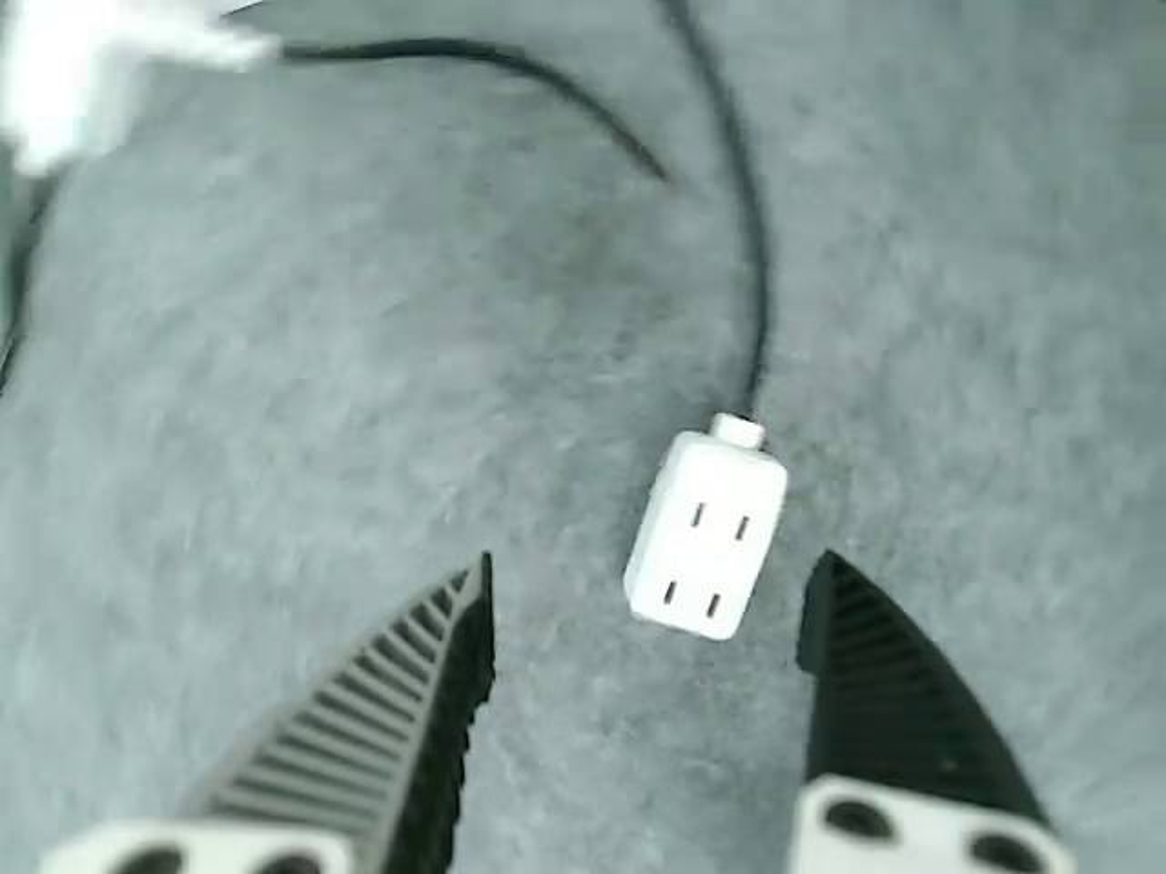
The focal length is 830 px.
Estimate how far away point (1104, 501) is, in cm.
21.2
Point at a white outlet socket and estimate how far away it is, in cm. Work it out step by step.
Location: (707, 534)
Endpoints: (675, 626), (744, 419)
Size in the image = sqrt((744 - 675)^2 + (626 - 419)^2) = 218 px
Actual size: about 5.3 cm
Depth = focal length * actual size / size in the image = 830 * 5.3 / 218 = 20.2 cm
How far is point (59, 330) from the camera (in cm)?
22.1
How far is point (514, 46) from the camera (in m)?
0.19
